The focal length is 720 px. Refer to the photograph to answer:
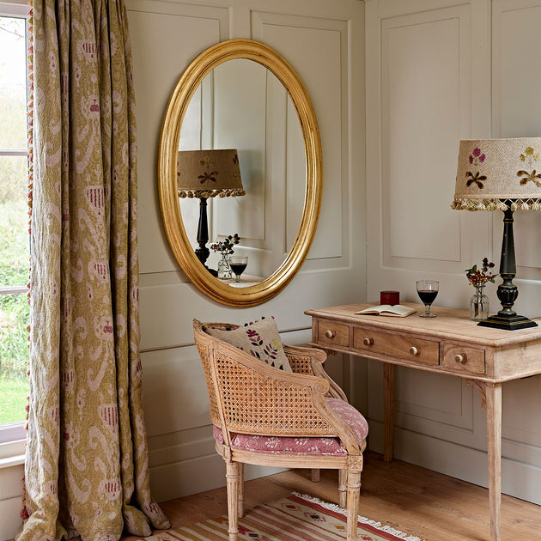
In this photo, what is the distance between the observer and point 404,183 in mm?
3732

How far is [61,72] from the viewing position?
2781 mm

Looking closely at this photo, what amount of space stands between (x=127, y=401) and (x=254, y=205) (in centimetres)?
112

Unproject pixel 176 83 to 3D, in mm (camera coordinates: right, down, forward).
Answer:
(-424, -843, 3234)

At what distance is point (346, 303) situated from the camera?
393 cm

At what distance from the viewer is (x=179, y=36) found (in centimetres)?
324

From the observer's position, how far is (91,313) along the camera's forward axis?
2.87m

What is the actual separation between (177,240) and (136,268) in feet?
1.03

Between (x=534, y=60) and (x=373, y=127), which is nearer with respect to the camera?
(x=534, y=60)

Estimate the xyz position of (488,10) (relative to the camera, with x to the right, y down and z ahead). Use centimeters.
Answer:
(99, -118, 325)

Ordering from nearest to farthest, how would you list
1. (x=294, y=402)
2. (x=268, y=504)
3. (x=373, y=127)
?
1. (x=294, y=402)
2. (x=268, y=504)
3. (x=373, y=127)

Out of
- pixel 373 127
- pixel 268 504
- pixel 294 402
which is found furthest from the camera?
pixel 373 127

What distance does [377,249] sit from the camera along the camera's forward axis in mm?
3912

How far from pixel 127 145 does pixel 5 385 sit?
3.62 ft

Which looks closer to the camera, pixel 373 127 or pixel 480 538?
pixel 480 538

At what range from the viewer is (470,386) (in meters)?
3.45

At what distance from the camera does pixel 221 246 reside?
3.37 m

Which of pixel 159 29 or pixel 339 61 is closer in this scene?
pixel 159 29

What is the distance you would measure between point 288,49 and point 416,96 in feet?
2.26

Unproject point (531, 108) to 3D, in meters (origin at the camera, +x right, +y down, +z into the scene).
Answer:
(1.13, -0.70, 3.12)

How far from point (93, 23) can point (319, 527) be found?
226cm

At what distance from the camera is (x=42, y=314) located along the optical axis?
9.16 ft

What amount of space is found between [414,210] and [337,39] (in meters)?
1.00
